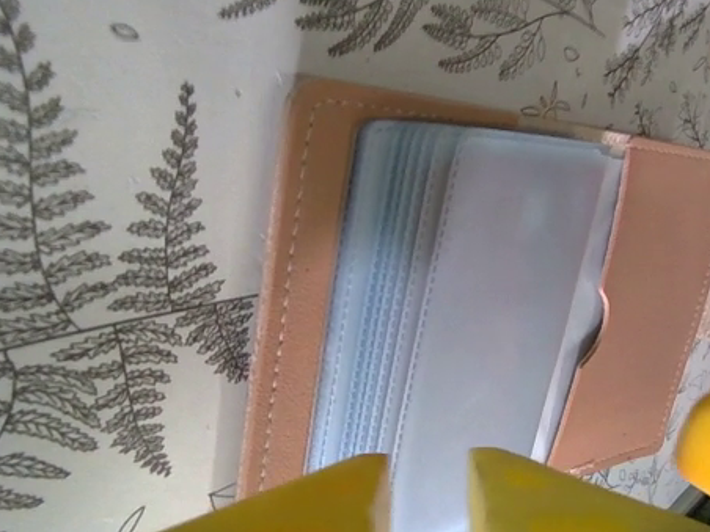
Estimate how far from the lens point (32, 69) is. I need it in centimetres. Leave out the unit.
Answer:
7.4
Find the distance between the sleeve at (492, 335) and the camera. I need it in centimetres. Leave out the unit.
Answer:
12.4
Please tell me the depth of point (666, 443) as seen from the camera. I need it in centimetres. Leave out the unit.
Answer:
29.0
For point (453, 90) and point (289, 198), which is farther from the camera?
Answer:
point (453, 90)
Need to know if point (663, 13) is further from the camera than point (165, 366).
Answer:
yes
